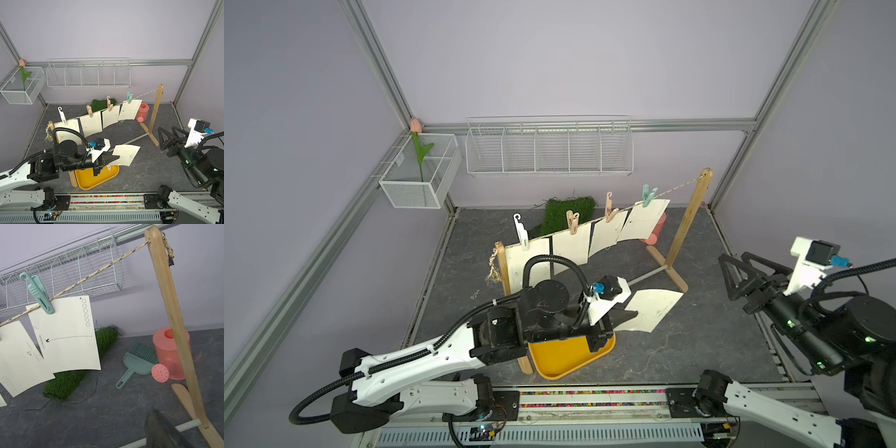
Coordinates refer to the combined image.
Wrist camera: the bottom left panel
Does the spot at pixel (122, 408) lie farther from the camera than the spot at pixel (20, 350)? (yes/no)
yes
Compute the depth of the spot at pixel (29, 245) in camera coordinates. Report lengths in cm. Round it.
The spot at pixel (29, 245) sits about 66 cm away.
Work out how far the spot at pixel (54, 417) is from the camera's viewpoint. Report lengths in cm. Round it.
Around 66 cm.
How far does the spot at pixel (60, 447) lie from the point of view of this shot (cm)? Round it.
58 cm or so.
